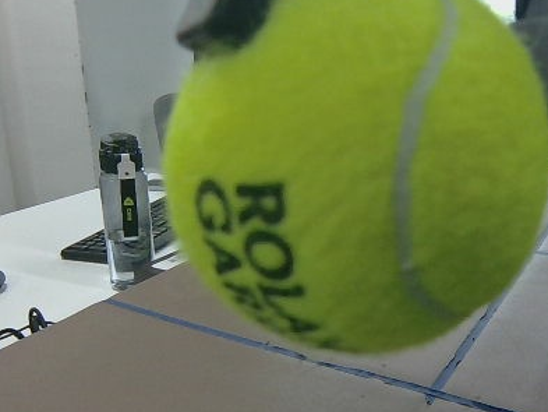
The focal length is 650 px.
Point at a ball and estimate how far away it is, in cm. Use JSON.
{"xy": [357, 157], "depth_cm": 11.9}
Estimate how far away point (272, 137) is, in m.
0.119
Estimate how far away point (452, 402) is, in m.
0.559
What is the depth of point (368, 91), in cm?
11.6
